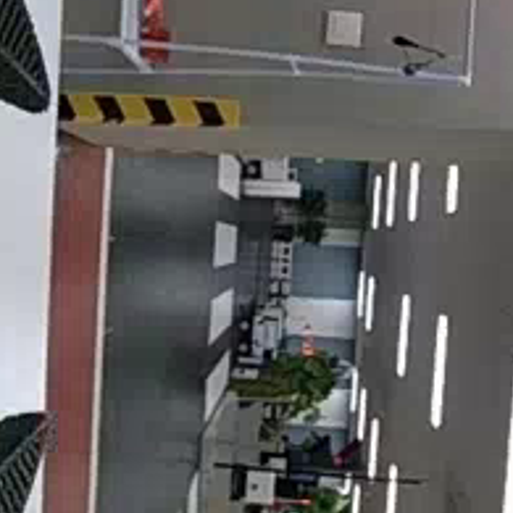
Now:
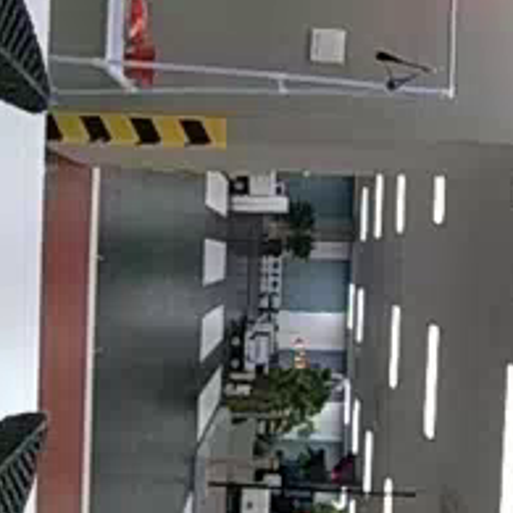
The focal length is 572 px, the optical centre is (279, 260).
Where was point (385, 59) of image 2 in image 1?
[403, 43]
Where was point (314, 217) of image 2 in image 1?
[326, 203]
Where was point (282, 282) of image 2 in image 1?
[293, 268]
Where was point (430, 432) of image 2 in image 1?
[436, 421]
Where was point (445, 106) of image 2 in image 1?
[461, 93]
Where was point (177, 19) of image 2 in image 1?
[193, 0]
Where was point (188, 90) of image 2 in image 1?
[201, 72]
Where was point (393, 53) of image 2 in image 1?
[410, 38]
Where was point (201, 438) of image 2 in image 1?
[208, 420]
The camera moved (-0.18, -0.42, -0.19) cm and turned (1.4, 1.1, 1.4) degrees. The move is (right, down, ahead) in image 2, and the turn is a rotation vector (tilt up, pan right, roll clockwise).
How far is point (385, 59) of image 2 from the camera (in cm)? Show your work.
Match in image 1: (403, 43)
Lens distortion: small
With the camera's turn undone = (403, 43) rotated by (-1.4, -1.1, -1.4) degrees = (385, 57)
Disparity in y = 57 − 59 = -2 px, too small to triangulate
Depth ≈ 202.1 cm
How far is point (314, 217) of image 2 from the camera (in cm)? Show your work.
Match in image 1: (326, 203)
Lens distortion: small
With the camera's turn undone = (326, 203) rotated by (-1.4, -1.1, -1.4) degrees = (314, 216)
Disparity in y = 216 − 217 = -1 px, too small to triangulate
Depth ≈ 1216.1 cm
